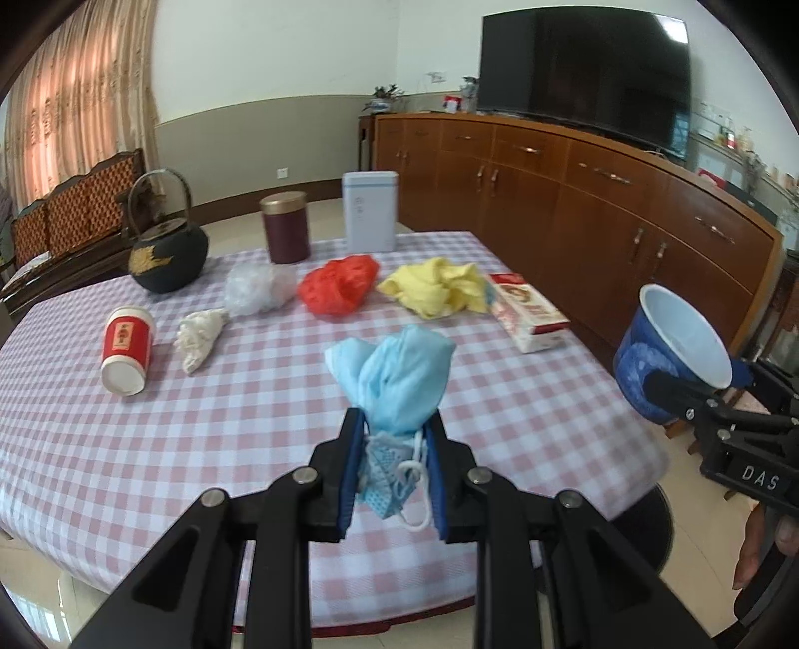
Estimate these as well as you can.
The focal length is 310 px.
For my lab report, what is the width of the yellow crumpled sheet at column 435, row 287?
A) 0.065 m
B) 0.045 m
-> A)
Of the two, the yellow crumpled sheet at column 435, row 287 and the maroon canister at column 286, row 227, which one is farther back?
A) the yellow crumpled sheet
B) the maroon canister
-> B)
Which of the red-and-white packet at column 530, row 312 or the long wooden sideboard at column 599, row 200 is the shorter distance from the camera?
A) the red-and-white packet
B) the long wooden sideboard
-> A)
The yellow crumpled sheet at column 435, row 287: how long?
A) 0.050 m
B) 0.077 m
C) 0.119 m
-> C)
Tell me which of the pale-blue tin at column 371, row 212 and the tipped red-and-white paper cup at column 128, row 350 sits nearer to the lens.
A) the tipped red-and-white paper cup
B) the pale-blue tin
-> A)
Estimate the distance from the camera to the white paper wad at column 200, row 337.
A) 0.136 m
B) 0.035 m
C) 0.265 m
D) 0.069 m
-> C)
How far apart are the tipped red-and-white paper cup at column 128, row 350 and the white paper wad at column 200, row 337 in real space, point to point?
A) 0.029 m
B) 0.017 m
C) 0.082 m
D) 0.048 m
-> C)
